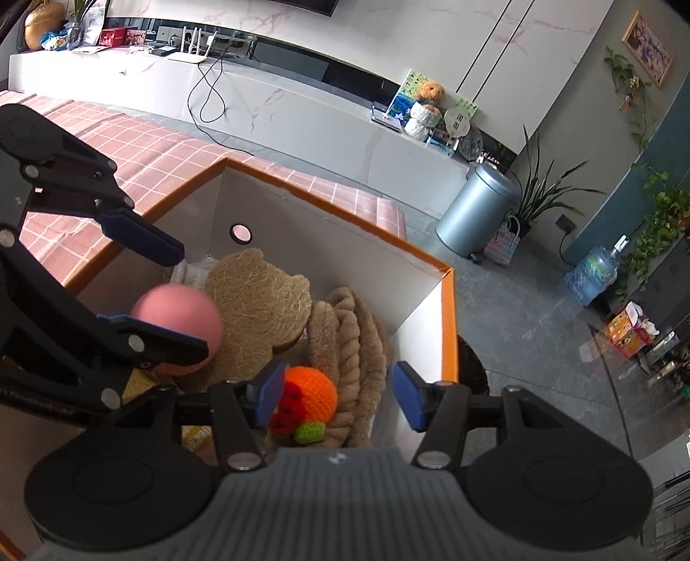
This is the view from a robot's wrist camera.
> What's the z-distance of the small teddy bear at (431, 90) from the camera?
1232mm
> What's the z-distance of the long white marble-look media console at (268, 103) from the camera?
1246mm
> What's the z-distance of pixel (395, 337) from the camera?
304mm
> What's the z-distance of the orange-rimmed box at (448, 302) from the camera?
237mm
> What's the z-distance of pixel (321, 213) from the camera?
251mm
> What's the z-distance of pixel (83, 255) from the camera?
252mm
